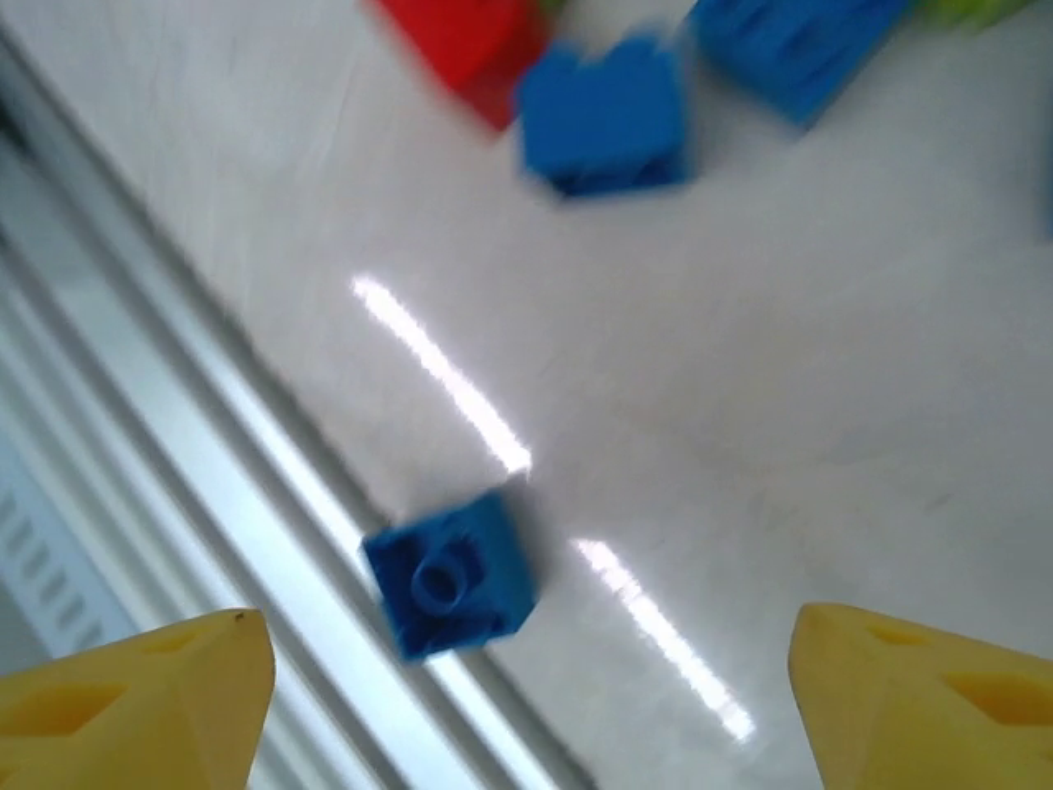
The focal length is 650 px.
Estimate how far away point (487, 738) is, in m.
0.176
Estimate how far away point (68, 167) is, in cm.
20.3
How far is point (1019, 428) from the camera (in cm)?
13.1
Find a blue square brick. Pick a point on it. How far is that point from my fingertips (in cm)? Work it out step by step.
Where the fingertips would meet: pixel (529, 641), depth ~ 9.3 cm
Blue square brick: pixel (604, 122), depth ~ 12.1 cm
Forward = object depth - fingertip depth = 12.1 - 9.3 = 2.8 cm
Right of the fingertips ~ 1.5 cm
Down from the fingertips ~ -8.7 cm
Straight-line distance = sqrt(forward**2 + right**2 + down**2) = sqrt(2.8**2 + 1.5**2 + (-8.7)**2) = 9.3 cm
